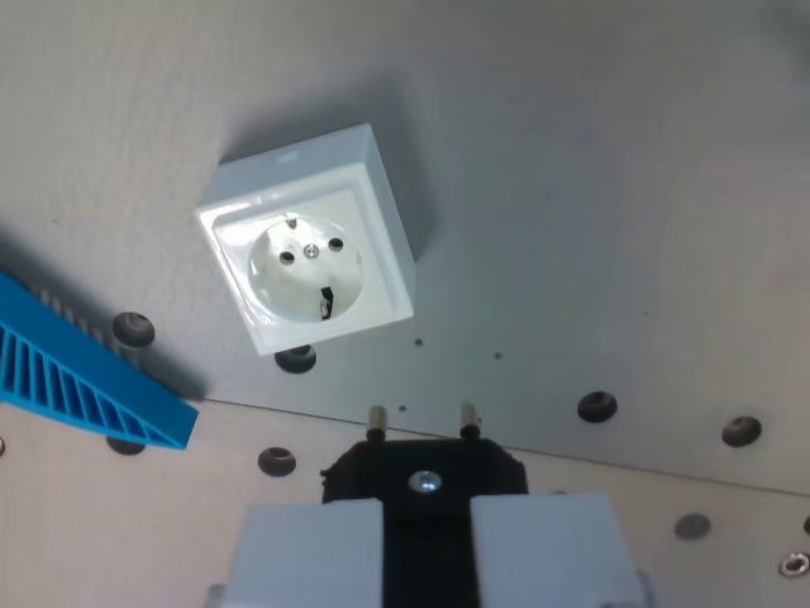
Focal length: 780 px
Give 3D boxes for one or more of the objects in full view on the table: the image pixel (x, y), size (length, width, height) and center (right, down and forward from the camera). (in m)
- white power socket: [308, 238], [0.061, 0.059, 0.050], [-0.032, -0.026, 0.285] m

